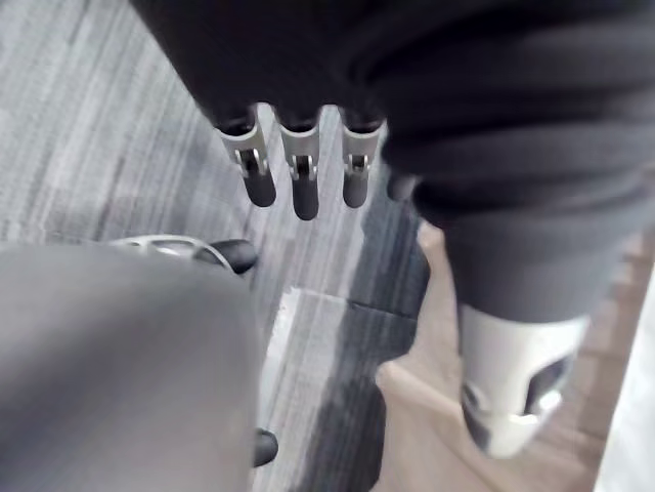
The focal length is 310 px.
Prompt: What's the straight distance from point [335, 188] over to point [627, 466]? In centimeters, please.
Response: It comes to 58.5 centimeters.

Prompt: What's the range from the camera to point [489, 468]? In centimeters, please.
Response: 30.3 centimeters.

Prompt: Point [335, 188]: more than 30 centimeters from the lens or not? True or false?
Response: True

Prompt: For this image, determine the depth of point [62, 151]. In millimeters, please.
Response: 542 millimeters or so.

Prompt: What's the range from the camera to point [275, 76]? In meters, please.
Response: 0.071 meters or so.

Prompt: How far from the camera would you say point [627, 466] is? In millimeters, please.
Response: It's roughly 199 millimeters from the lens.

